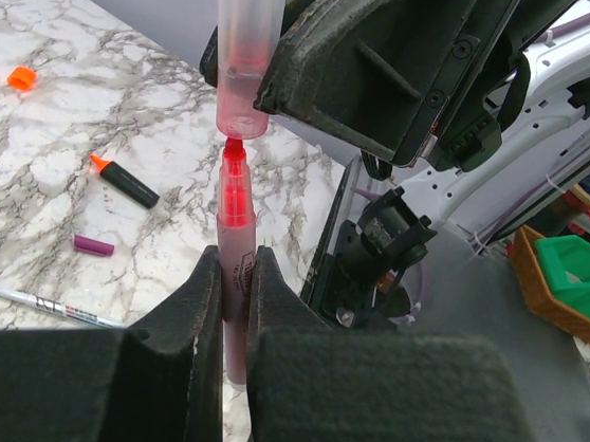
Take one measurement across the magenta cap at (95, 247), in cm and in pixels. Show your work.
Real span ≈ 4.0 cm
Edge pixels: (74, 241), (112, 252)
Apparent span = √((112 − 74)² + (252 − 241)²) = 40 px
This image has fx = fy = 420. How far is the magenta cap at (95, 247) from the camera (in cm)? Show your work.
Distance from the camera = focal length × real span ÷ apparent span = 420 × 4.0 ÷ 40 = 42.0 cm
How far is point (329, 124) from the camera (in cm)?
11.3
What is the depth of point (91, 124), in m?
0.562
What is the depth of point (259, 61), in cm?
8.5
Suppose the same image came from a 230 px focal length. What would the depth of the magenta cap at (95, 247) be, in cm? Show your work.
Distance from the camera = focal length × real span ÷ apparent span = 230 × 4.0 ÷ 40 = 23.0 cm
